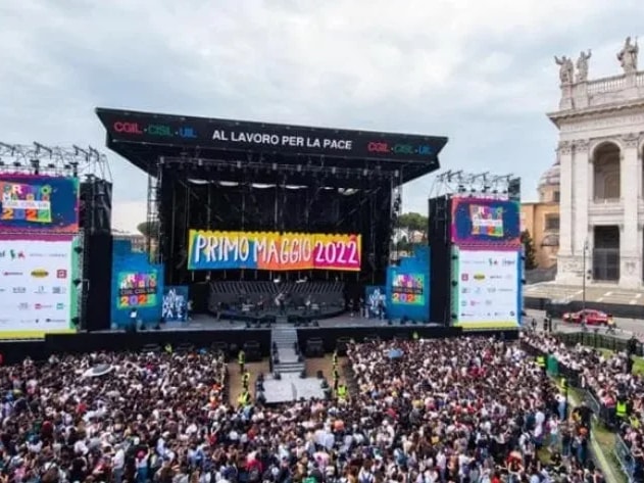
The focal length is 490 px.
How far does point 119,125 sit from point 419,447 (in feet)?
71.5

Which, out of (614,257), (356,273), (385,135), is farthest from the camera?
(614,257)

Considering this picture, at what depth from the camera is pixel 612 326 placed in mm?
32099

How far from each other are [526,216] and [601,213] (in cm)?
2445

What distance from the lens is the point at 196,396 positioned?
50.3ft

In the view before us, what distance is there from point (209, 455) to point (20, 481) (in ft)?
11.6

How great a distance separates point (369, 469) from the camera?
373 inches

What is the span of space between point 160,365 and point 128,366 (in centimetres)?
120

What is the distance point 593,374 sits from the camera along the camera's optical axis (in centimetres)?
1865

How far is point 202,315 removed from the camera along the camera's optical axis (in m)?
31.7

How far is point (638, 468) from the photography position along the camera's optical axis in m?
11.4

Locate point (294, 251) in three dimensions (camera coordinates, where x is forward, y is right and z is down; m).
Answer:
(31.17, -1.76, 0.65)

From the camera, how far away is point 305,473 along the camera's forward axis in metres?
9.64

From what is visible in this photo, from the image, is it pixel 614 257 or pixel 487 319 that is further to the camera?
pixel 614 257

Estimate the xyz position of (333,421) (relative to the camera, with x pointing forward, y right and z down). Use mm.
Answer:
(13006, 301, 4794)

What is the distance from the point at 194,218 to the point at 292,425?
23263mm

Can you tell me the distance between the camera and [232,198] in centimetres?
3522

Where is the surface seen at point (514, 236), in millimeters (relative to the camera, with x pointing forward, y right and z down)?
(29436, 11699, -312)

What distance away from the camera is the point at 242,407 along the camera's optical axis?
1481 cm

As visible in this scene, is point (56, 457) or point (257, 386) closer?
point (56, 457)

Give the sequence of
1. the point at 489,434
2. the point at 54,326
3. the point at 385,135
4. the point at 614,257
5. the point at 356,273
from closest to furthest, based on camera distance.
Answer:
the point at 489,434, the point at 54,326, the point at 385,135, the point at 356,273, the point at 614,257

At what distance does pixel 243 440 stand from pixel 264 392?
26.1 feet

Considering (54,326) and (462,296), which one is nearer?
(54,326)
